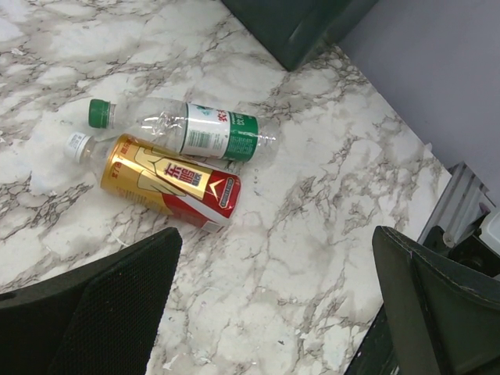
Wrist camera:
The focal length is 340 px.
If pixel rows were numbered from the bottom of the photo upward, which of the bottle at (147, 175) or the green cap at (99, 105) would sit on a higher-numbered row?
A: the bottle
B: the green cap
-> B
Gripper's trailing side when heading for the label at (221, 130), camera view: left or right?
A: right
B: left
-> A
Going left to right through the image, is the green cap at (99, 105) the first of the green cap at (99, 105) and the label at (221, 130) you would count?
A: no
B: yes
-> B
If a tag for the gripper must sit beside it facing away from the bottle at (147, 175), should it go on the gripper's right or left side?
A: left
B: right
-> B
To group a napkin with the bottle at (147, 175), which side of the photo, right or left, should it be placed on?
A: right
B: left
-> B
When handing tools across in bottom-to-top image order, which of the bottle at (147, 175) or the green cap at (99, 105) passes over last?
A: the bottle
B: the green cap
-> B
